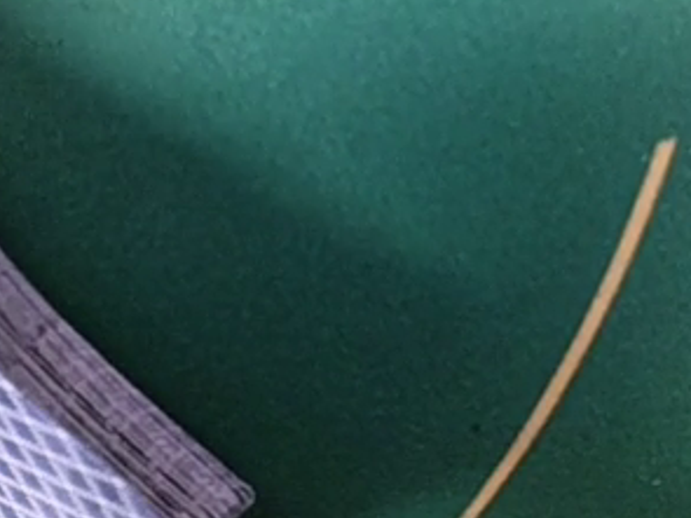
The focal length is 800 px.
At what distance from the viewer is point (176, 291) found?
0.294 ft

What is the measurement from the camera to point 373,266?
8.3 cm

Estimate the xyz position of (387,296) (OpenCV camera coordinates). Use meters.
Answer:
(0.004, 0.004, 0.084)

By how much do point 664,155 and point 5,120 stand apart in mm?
73

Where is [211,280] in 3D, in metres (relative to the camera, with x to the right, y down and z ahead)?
(-0.015, 0.002, 0.088)

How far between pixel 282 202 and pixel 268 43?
16 mm

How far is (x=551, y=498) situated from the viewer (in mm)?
88

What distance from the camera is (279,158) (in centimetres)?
8.1

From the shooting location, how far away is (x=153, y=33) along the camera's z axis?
0.262 feet

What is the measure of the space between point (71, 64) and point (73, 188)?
14mm

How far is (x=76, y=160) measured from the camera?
87 mm

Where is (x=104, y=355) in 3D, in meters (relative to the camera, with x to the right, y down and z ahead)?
(-0.030, 0.012, 0.096)

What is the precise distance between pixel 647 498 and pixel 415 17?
0.060 m

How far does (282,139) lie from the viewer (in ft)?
0.264

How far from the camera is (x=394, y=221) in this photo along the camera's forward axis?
0.081m

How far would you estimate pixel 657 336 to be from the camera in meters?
0.078

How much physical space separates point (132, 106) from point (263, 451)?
0.043 metres
